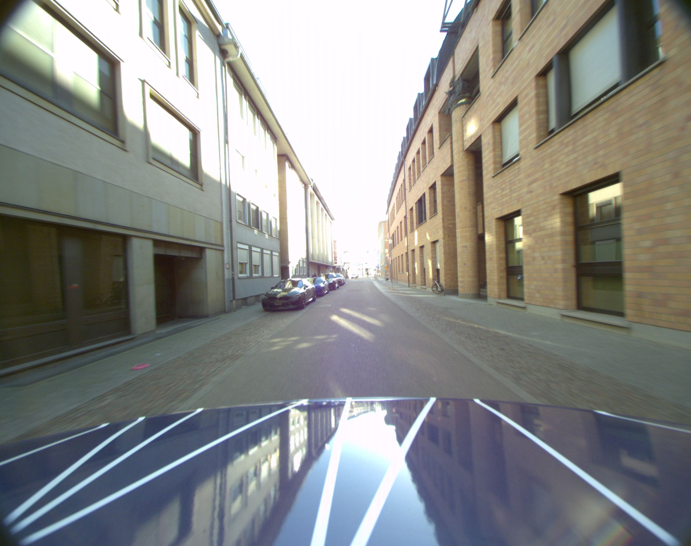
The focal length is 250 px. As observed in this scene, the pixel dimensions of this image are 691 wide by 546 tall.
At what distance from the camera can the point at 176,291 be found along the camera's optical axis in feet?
30.4

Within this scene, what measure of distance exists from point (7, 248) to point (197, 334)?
13.6 feet

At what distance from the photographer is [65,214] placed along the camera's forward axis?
4.92m

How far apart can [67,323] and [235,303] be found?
6.47 m

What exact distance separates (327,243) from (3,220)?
38304 millimetres

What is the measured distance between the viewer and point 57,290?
5.12m

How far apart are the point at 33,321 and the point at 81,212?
2302 mm

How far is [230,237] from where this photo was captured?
35.7 feet

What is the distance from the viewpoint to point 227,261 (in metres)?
10.8

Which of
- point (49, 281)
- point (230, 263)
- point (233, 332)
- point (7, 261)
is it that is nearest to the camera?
point (7, 261)

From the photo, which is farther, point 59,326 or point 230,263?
point 230,263

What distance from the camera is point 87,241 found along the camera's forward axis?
5707mm

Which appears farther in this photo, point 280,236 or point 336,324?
point 280,236

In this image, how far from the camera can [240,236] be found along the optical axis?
1208 cm

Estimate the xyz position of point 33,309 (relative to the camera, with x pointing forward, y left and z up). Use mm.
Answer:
(4742, 6105, -696)

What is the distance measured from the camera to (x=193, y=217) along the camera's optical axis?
8.77 meters

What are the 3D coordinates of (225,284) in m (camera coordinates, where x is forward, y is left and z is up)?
(10.48, 5.31, -0.48)

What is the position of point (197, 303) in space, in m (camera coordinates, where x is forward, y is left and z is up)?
(9.28, 5.73, -1.16)

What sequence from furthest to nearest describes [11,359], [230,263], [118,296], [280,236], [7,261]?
[280,236]
[230,263]
[118,296]
[7,261]
[11,359]

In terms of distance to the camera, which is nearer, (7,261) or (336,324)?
(7,261)

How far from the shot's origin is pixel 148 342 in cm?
665

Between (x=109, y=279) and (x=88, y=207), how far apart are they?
6.04 feet

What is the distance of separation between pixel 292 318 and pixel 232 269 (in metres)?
3.73
